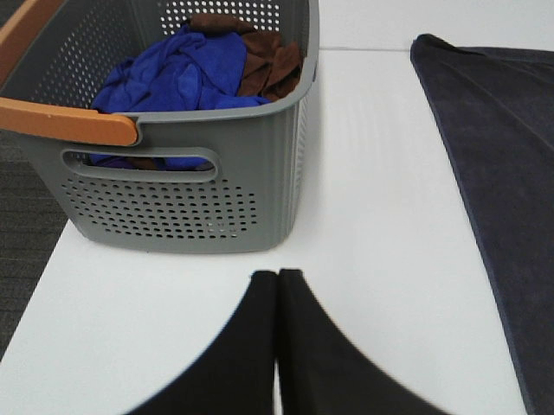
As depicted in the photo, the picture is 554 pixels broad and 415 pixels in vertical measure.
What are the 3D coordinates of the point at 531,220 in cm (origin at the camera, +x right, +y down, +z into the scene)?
(27.8, 3.5, 46.9)

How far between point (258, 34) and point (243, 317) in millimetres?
578

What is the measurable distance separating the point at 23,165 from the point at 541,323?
1.646 meters

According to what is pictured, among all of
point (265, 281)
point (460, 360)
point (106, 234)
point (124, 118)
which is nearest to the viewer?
point (265, 281)

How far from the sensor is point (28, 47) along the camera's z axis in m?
0.391

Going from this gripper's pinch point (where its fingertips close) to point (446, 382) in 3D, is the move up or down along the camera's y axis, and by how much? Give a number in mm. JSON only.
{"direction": "down", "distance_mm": 130}

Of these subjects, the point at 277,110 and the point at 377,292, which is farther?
the point at 377,292

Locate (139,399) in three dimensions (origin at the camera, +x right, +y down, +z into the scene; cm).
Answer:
(-11.2, 17.3, 35.5)

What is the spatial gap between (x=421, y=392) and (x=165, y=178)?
0.894ft

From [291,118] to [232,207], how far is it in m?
0.105

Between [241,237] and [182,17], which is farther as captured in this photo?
[182,17]

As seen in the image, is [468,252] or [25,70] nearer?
[25,70]

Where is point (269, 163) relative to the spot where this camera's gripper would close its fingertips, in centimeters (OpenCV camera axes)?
(-0.5, -5.2, 21.9)

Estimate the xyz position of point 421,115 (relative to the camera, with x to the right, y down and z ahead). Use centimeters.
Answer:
(20.2, -10.1, 59.0)

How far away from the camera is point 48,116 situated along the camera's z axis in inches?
11.56

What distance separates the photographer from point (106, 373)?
0.369m

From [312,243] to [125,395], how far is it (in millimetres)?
221

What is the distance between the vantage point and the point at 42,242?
1.333m

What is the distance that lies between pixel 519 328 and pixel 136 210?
0.362 meters

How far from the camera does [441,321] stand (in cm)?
39.6

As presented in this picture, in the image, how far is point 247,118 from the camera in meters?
0.297

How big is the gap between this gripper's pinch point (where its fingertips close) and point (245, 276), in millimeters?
315

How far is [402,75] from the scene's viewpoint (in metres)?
0.653

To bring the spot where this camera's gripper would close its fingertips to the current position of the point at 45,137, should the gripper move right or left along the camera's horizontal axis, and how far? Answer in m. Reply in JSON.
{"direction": "left", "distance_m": 0.166}

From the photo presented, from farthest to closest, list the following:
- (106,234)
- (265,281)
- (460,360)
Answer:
(106,234) > (460,360) > (265,281)

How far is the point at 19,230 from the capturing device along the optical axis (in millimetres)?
1365

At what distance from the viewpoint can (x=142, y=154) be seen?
31.5 centimetres
